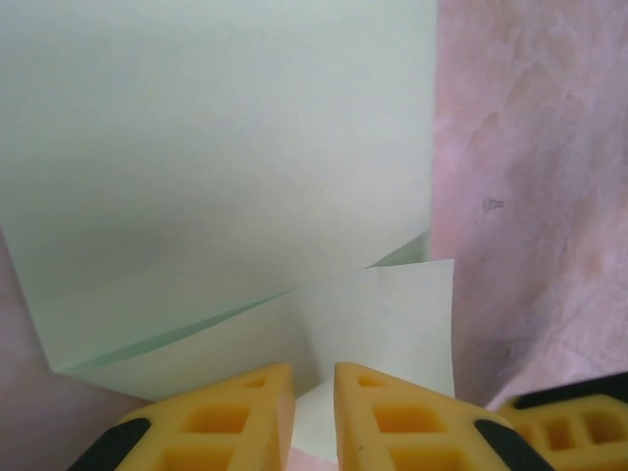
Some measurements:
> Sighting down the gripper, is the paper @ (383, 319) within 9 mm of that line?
No.
